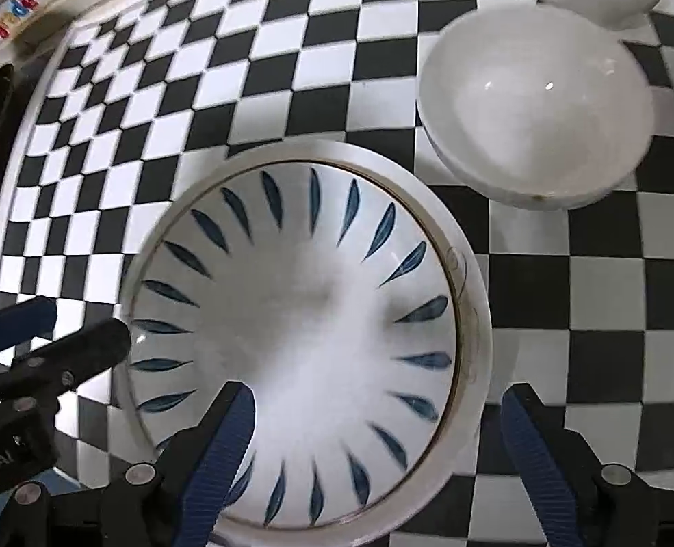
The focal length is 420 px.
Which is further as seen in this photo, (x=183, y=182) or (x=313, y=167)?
(x=183, y=182)

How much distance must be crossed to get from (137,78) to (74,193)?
12.3cm

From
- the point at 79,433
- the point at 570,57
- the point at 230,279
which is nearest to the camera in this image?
the point at 570,57

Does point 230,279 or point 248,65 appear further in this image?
point 248,65

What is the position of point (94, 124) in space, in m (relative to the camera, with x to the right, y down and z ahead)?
(-0.244, -0.146, 0.348)

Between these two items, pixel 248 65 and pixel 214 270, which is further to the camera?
pixel 248 65

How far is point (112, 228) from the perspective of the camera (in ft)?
1.000

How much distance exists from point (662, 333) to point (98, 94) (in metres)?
0.510

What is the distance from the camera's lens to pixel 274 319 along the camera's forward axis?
0.727 feet

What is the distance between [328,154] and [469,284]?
0.094 metres

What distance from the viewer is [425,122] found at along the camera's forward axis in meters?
0.175

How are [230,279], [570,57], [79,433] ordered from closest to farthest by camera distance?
[570,57] → [230,279] → [79,433]

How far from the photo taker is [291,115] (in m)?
0.266

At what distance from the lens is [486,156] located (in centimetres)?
21.2

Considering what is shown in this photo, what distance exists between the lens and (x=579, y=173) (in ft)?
0.625

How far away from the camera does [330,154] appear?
20.3 cm

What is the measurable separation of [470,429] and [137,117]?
13.72 inches

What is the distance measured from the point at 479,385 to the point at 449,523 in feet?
0.306

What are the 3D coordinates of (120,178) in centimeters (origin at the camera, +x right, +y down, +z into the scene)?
(-18.3, -7.9, 31.3)

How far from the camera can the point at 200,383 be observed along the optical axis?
0.726 ft

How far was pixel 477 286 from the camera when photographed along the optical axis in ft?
0.548

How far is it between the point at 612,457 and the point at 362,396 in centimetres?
13.6

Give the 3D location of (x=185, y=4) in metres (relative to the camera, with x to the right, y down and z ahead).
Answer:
(-0.161, -0.271, 0.343)
